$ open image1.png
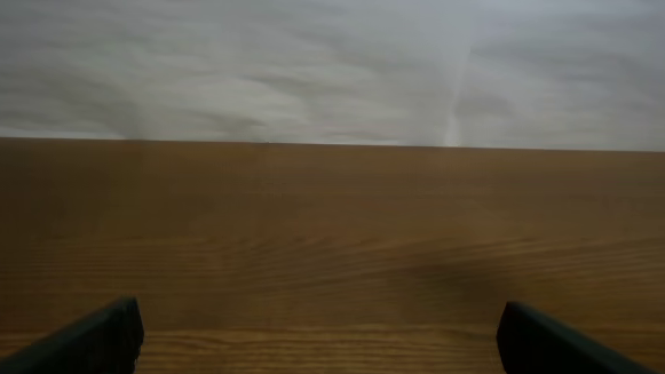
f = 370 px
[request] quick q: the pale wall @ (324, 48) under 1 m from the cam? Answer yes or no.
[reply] yes
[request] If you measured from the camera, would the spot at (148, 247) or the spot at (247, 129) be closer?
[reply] The spot at (148, 247) is nearer.
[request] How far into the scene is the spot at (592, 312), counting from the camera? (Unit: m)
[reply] It's roughly 0.35 m from the lens.
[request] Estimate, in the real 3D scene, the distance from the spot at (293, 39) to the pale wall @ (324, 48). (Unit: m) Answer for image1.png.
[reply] roughly 0.05 m
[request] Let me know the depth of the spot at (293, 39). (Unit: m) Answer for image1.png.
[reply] Looks like 0.56 m.
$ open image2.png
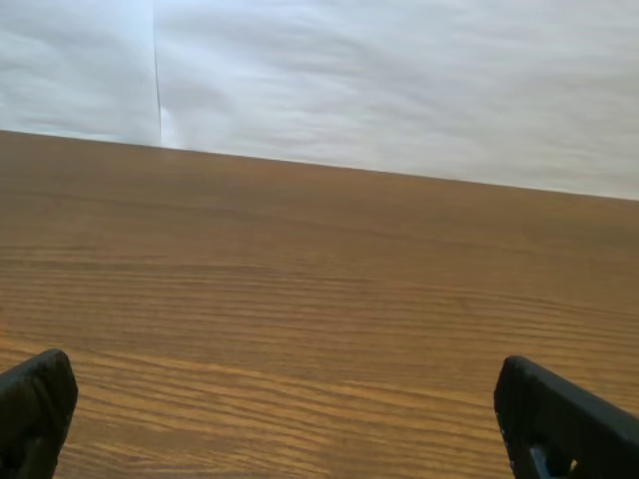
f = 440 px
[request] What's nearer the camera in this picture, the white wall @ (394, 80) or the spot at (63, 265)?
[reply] I'd say the spot at (63, 265).
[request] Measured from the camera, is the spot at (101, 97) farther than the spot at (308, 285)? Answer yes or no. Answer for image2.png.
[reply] yes
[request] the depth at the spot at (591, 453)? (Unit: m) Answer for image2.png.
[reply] It's roughly 0.07 m from the lens.
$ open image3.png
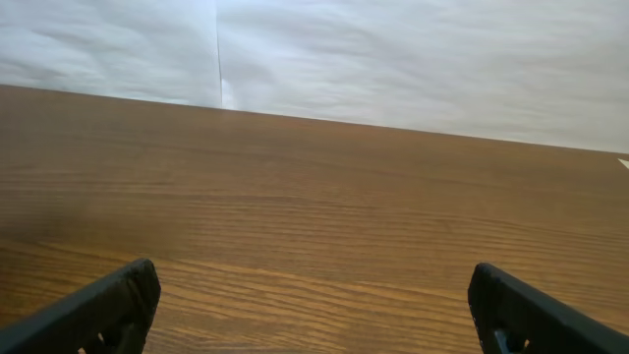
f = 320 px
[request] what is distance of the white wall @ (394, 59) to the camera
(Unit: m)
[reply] I'd say 0.56 m.
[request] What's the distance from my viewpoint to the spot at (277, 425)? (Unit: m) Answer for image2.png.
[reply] Roughly 0.27 m from the viewpoint.
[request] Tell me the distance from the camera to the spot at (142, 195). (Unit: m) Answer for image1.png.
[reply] Around 0.47 m.
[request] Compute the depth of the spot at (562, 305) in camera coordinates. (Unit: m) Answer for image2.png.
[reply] Approximately 0.42 m.
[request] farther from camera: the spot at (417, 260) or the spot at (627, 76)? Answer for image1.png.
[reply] The spot at (627, 76).
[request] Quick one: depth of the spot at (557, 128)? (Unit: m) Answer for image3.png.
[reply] Approximately 0.60 m.
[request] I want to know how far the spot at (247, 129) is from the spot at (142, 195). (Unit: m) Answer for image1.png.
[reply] About 0.22 m apart.
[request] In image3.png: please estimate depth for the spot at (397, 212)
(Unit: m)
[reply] Roughly 0.41 m.
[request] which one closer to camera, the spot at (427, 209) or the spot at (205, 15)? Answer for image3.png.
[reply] the spot at (427, 209)
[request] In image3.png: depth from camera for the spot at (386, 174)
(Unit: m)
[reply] The spot at (386, 174) sits about 0.48 m away.
